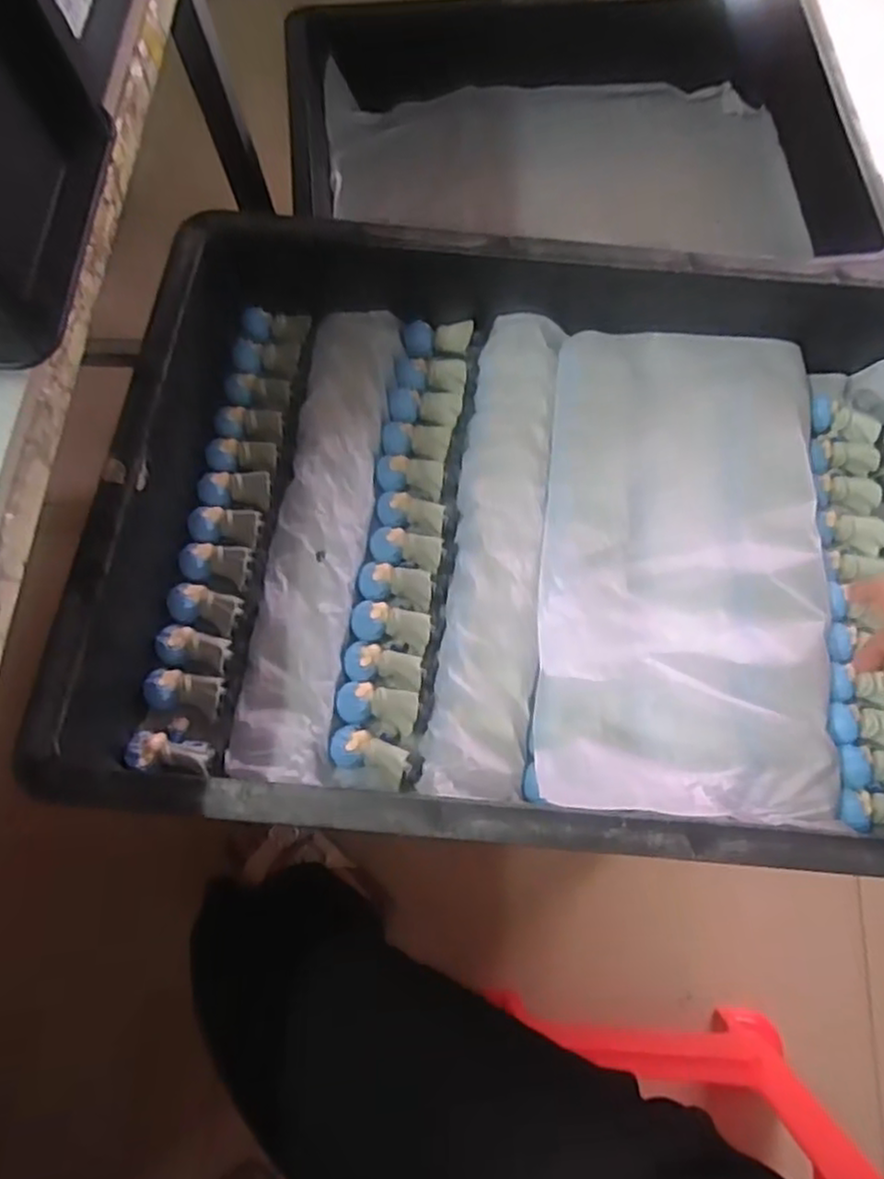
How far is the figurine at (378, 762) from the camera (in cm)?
45.4
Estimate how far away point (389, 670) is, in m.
0.467
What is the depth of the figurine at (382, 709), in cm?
46.4
